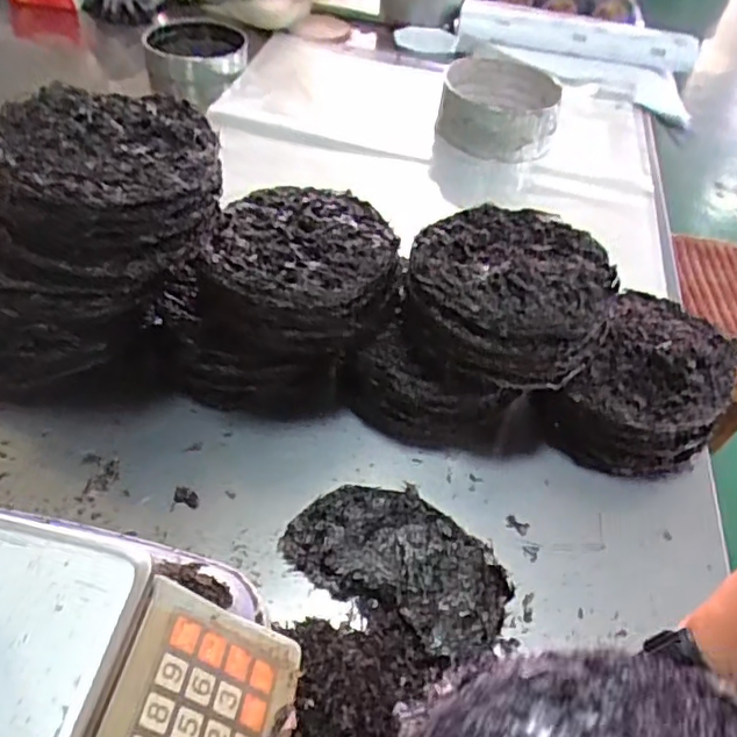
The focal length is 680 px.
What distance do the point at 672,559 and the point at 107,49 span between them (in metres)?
1.473

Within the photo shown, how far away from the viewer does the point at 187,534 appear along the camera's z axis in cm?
61.9

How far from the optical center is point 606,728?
0.233 meters

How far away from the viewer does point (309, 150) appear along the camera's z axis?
108.6 centimetres

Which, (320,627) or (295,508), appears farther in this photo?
(295,508)

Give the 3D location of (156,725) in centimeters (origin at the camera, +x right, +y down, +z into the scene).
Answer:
(-9.5, 16.0, 30.3)

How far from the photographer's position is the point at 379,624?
57.6 centimetres

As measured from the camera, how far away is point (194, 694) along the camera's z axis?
0.322 metres

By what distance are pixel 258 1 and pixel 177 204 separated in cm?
99.2

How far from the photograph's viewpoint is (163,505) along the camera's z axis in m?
0.635

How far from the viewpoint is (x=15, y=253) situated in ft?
1.958

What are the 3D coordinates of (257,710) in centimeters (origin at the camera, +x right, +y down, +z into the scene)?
(-5.6, 17.3, 34.2)

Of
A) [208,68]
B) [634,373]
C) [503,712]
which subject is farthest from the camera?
[208,68]

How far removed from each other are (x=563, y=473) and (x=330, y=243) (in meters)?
0.343

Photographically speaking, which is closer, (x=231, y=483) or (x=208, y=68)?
(x=231, y=483)

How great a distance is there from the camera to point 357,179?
45.69 inches

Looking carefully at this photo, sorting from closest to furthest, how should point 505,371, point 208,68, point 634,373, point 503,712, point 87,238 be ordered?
1. point 503,712
2. point 87,238
3. point 505,371
4. point 634,373
5. point 208,68

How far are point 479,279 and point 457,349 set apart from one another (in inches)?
2.86

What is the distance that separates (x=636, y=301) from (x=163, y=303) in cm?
52.9

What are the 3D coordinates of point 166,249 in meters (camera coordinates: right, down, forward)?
(-0.180, -0.106, 0.605)

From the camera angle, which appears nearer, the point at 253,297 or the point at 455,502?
the point at 253,297

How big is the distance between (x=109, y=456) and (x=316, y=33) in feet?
3.572

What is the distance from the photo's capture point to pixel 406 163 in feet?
3.637
